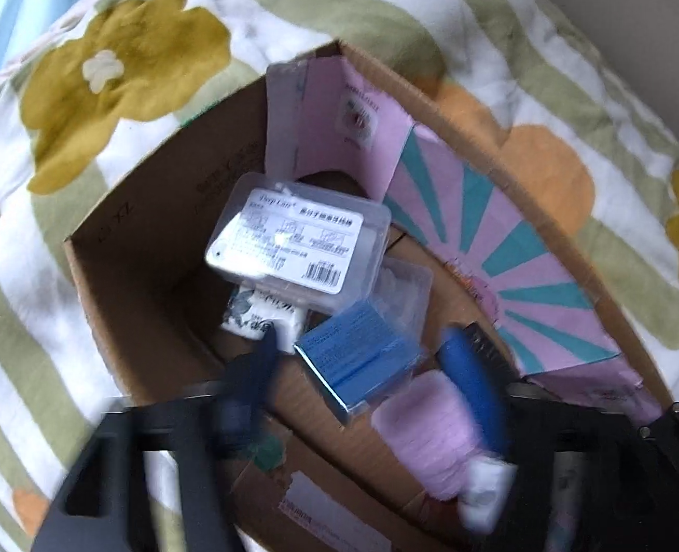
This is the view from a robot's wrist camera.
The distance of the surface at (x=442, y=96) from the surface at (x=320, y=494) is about 30 centimetres.
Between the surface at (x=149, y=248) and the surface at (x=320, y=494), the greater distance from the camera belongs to the surface at (x=149, y=248).
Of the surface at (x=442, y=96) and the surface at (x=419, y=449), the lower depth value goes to the surface at (x=419, y=449).
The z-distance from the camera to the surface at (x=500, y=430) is 7 centimetres.
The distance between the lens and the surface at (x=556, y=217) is 22 centimetres.
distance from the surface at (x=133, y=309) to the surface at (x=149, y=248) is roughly 4 centimetres
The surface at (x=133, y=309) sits 13 centimetres from the camera.
